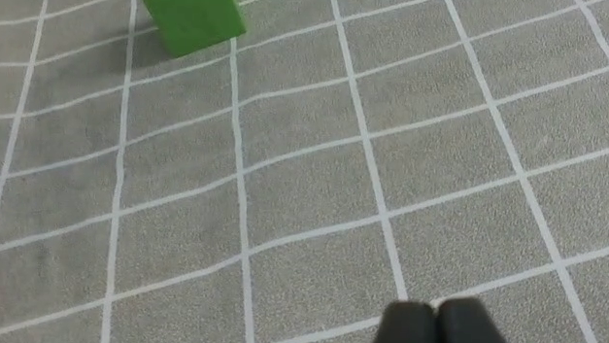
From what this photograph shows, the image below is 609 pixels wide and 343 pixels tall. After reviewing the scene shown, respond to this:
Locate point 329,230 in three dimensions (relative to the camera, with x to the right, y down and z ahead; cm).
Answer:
(0.9, 2.0, 30.0)

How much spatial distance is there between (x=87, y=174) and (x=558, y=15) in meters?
0.199

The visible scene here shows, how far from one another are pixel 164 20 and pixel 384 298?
180mm

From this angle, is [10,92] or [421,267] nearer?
[421,267]

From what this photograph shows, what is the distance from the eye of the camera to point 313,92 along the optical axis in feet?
1.170

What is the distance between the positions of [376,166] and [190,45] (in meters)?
0.128

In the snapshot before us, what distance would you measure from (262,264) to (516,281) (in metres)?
0.085

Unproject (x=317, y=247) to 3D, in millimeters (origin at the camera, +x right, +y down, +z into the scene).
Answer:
(4, 25, 296)

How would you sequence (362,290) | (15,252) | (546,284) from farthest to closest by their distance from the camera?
(15,252) → (362,290) → (546,284)

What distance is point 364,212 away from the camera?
0.301m

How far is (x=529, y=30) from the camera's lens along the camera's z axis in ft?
1.119

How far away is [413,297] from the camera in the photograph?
0.272 meters

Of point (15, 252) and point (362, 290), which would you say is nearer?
point (362, 290)

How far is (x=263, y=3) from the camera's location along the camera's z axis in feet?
1.365

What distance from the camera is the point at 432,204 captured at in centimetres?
29.6

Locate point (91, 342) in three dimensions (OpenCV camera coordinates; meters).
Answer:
(-0.068, 0.055, 0.298)

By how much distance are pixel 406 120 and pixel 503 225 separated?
6.6cm

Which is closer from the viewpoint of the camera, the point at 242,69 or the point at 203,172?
the point at 203,172

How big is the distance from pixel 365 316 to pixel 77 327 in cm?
9.9

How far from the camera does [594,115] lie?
0.301 metres

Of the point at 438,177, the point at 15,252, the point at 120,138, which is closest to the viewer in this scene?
the point at 438,177

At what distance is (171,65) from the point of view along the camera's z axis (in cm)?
40.2

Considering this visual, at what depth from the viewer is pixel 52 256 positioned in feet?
1.092
